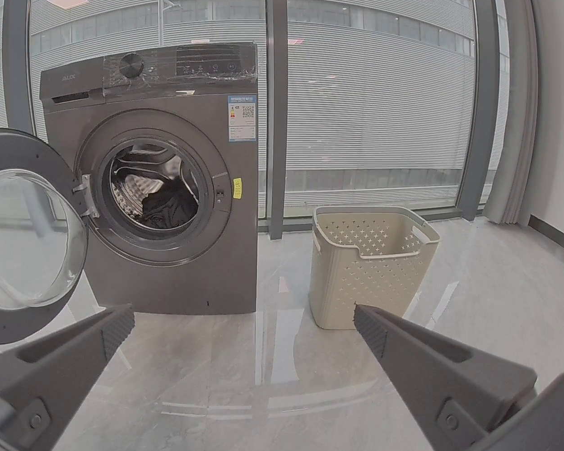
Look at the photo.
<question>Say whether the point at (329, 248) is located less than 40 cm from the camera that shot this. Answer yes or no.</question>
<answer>no</answer>
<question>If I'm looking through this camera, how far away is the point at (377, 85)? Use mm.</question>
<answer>Looks like 1106 mm.</answer>
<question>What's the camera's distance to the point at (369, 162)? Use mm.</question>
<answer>Roughly 1317 mm.</answer>
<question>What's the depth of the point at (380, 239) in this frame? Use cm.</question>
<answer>It's about 88.8 cm away.</answer>
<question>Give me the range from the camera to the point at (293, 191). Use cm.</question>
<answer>Looks like 131.0 cm.</answer>
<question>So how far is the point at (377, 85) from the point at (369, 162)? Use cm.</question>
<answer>roughly 43.6 cm</answer>
